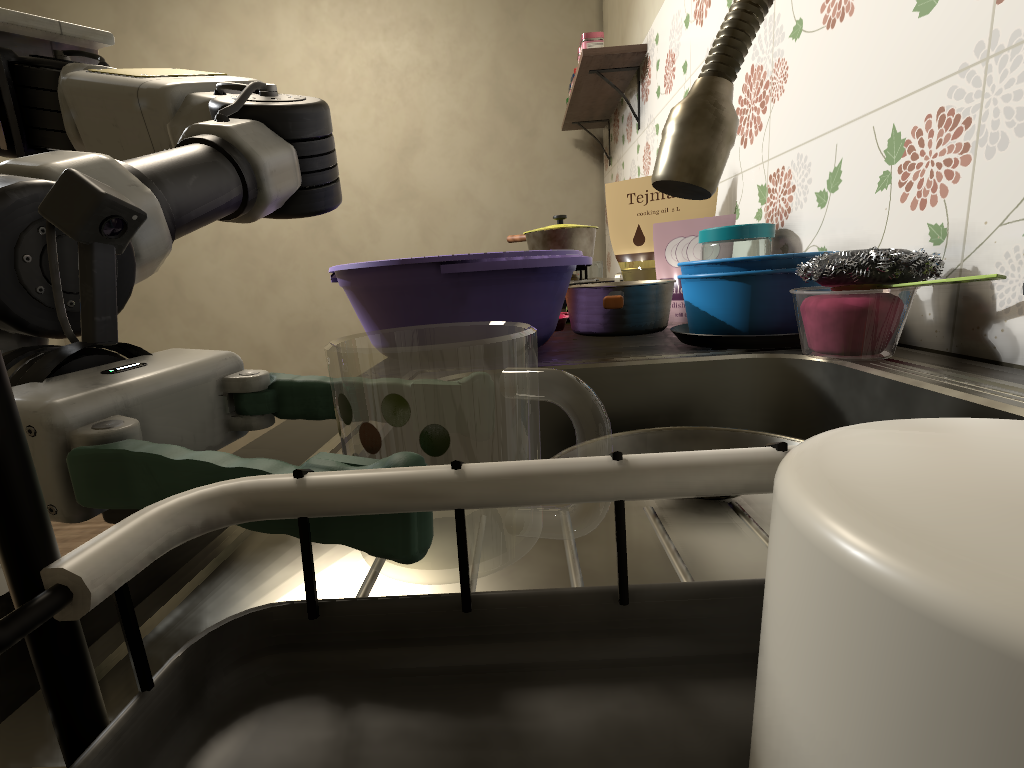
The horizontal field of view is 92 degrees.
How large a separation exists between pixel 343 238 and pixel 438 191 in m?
0.53

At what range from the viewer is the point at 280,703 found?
126 millimetres

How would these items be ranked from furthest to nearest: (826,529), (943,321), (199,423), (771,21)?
(771,21), (943,321), (199,423), (826,529)

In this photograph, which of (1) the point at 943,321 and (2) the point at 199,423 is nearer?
(2) the point at 199,423

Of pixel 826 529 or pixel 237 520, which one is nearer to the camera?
pixel 826 529

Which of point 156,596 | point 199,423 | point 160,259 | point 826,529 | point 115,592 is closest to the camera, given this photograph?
point 826,529

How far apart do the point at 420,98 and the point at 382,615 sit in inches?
103.23

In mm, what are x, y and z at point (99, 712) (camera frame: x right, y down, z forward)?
(-87, 69, 104)

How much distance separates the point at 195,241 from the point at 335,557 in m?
2.85

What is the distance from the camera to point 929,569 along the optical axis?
53 millimetres

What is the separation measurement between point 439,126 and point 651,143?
1.22 metres

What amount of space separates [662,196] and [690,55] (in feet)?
1.35

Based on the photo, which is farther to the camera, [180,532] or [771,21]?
[771,21]

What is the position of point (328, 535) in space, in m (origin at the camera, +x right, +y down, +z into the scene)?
(-0.056, 0.046, 0.149)

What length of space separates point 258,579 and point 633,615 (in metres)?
0.14

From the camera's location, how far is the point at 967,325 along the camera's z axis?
0.47 m

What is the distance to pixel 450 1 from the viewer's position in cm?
222.4

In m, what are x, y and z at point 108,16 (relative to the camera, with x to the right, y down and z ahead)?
(-1.858, -1.692, 2.262)

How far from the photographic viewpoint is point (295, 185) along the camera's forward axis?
0.44 m

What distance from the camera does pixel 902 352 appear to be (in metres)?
0.53

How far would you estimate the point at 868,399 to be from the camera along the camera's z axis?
0.46m

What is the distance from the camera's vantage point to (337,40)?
2.27 metres

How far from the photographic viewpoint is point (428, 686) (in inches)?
5.05
